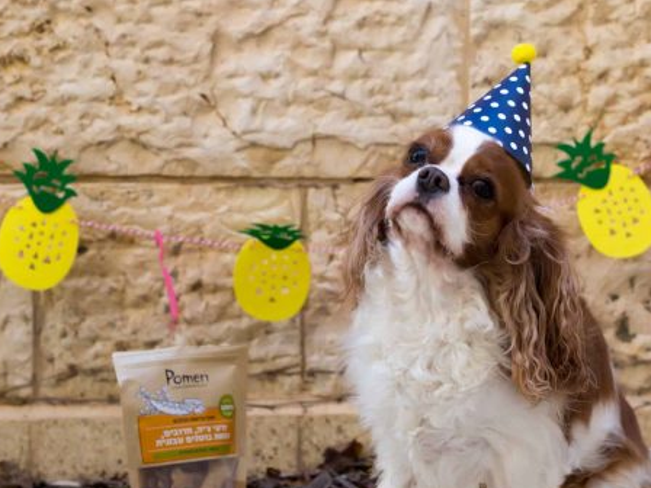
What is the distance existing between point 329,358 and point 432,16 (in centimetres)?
126

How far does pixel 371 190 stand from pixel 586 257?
156 centimetres

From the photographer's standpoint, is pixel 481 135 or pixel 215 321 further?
pixel 215 321

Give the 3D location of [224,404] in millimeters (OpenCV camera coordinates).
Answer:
(-274, 436, 3183)

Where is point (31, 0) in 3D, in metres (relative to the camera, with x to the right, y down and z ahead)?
(-1.00, -0.82, 3.98)

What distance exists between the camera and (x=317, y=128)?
4078mm

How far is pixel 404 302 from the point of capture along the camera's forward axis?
9.24ft

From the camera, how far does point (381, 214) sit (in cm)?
279

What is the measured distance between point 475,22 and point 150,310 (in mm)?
1516

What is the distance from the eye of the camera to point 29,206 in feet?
12.5

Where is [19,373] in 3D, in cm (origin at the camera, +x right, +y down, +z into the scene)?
(-106, 45, 409)

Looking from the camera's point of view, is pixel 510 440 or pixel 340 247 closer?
pixel 510 440

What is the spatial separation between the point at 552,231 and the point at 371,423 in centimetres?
68

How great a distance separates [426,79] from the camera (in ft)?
13.3

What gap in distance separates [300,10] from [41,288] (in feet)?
4.21

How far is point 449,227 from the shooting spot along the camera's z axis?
104 inches

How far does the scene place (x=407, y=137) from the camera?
4092mm

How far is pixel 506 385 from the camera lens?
9.09 ft

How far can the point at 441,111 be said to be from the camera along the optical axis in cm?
408

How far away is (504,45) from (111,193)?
1.46m

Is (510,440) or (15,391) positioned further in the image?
(15,391)
